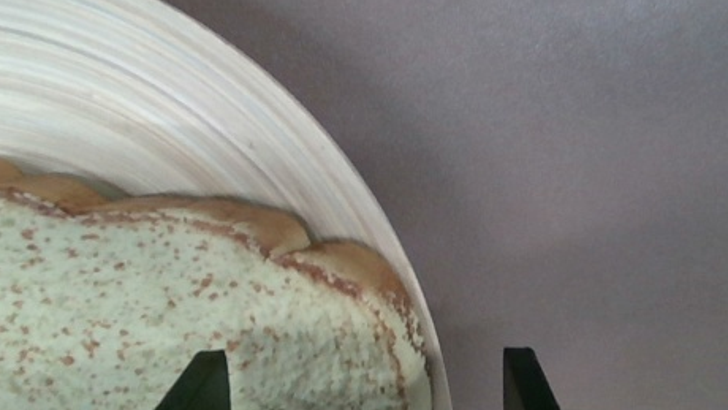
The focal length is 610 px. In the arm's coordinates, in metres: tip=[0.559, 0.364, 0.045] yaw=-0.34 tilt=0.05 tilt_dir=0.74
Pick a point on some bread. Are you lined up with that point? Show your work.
Bread: pixel (79, 299)
Spot straight below the gripper: (365, 371)
Gap right in the picture ≈ -0.073 m
Gap up in the picture ≈ 0.022 m
Picture right, in the arm's axes = (cos(yaw), sin(yaw)) = (cos(-0.34), sin(-0.34)) = (0.943, -0.333)
Picture up, in the arm's axes = (-sin(yaw), cos(yaw)) = (0.333, 0.943)
Move = gap right * picture right + gap up * picture up = -0.073 * (0.943, -0.333) + 0.022 * (0.333, 0.943) = (-0.062, 0.045) m
Goal = tip + move = (0.559, 0.364) + (-0.062, 0.045) = (0.497, 0.409) m
Length of the move = sqrt((-0.062)^2 + 0.045^2) = 0.077 m
Lined up (within 0.02 m)? 0.077 >= 0.02, so no
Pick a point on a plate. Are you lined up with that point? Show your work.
Plate: pixel (34, 59)
Spot straight below the gripper: (365, 371)
Gap right in the picture ≈ -0.086 m
Gap up in the picture ≈ 0.085 m
Picture right, in the arm's axes = (cos(yaw), sin(yaw)) = (cos(-0.34), sin(-0.34)) = (0.943, -0.333)
Picture up, in the arm's axes = (-sin(yaw), cos(yaw)) = (0.333, 0.943)
Move = gap right * picture right + gap up * picture up = -0.086 * (0.943, -0.333) + 0.085 * (0.333, 0.943) = (-0.053, 0.109) m
Goal = tip + move = (0.559, 0.364) + (-0.053, 0.109) = (0.506, 0.473) m
Length of the move = sqrt((-0.053)^2 + 0.109^2) = 0.121 m
Lined up (within 0.02 m)? 0.121 >= 0.02, so no
